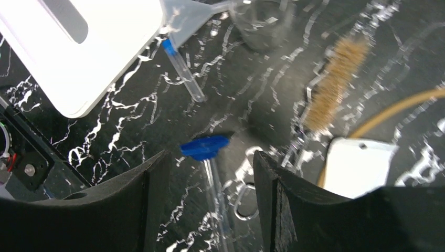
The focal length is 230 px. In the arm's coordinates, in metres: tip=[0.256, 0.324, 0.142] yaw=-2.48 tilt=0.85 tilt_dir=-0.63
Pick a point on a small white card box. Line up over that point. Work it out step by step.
Small white card box: at (359, 165)
Spot straight below the gripper: (246, 136)
Offset right in the image ≈ 0.120 m
Offset up in the image ≈ -0.027 m
Image right, in the arm's axes = (cos(yaw), sin(yaw)) = (cos(-2.48), sin(-2.48)) = (-0.789, -0.614)
Image up, in the arm's axes = (-sin(yaw), cos(yaw)) = (0.614, -0.789)
Move = offset right × image right + offset up × image up = 0.120 × (-0.789, -0.614) + (-0.027) × (0.614, -0.789) = (-0.111, -0.052) m
Goal = tip + move = (0.256, 0.324) + (-0.111, -0.052) = (0.145, 0.272) m
Length of the move = √((-0.111)² + (-0.052)²) = 0.123 m
Already lined up (within 0.02 m)? 0.123 ≥ 0.02, so no
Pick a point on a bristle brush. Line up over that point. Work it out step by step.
Bristle brush: at (336, 87)
Spot straight below the gripper: (246, 136)
Offset right in the image ≈ 0.090 m
Offset up in the image ≈ 0.052 m
Image right, in the arm's axes = (cos(yaw), sin(yaw)) = (cos(-2.48), sin(-2.48)) = (-0.789, -0.614)
Image up, in the arm's axes = (-sin(yaw), cos(yaw)) = (0.614, -0.789)
Move = offset right × image right + offset up × image up = 0.090 × (-0.789, -0.614) + 0.052 × (0.614, -0.789) = (-0.039, -0.096) m
Goal = tip + move = (0.256, 0.324) + (-0.039, -0.096) = (0.217, 0.228) m
Length of the move = √((-0.039)² + (-0.096)²) = 0.104 m
Already lined up (within 0.02 m)? 0.104 ≥ 0.02, so no
